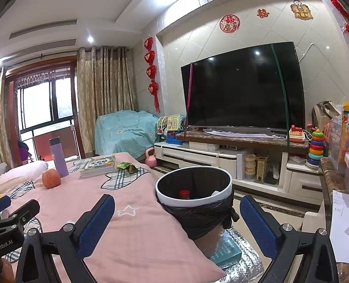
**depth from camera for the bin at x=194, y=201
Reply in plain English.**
The camera is 0.3 meters from the bin at x=194, y=201.

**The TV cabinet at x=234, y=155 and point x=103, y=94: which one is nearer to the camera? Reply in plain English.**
It looks like the TV cabinet at x=234, y=155 is nearer.

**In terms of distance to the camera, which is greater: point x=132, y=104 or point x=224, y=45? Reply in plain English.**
I think point x=132, y=104.

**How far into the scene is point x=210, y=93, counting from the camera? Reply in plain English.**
1.4 meters, roughly.

